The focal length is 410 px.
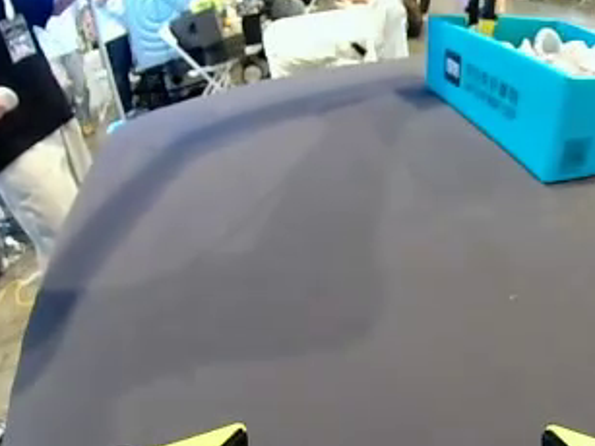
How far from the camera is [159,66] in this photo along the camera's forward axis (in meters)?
2.96

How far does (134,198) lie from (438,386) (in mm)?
482

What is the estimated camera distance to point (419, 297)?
1.066 ft

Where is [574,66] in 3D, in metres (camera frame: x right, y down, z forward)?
(0.421, -0.275, 0.514)

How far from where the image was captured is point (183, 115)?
2.649 feet

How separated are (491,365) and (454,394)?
3.8 centimetres

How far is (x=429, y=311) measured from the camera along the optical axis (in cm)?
31.1

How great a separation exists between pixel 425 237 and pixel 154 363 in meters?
0.28

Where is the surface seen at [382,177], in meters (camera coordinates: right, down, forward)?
(0.100, -0.056, 0.480)

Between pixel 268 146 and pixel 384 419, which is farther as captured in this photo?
pixel 268 146

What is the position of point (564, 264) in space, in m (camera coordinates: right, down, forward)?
(0.246, 0.033, 0.319)

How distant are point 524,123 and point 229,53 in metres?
2.47

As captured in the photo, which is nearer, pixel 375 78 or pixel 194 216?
pixel 194 216

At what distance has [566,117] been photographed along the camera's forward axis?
0.37 meters

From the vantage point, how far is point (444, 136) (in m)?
0.54

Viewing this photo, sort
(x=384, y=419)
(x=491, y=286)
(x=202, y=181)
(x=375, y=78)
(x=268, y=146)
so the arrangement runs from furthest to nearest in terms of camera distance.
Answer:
(x=375, y=78), (x=268, y=146), (x=202, y=181), (x=491, y=286), (x=384, y=419)

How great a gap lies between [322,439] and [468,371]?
11.6 cm

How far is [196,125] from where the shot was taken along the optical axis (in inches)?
29.20

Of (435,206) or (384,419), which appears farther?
(435,206)

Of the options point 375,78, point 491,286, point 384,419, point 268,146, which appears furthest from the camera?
point 375,78

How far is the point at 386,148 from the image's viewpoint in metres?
0.54

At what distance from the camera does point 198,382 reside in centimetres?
30.1

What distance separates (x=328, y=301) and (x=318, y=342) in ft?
0.14
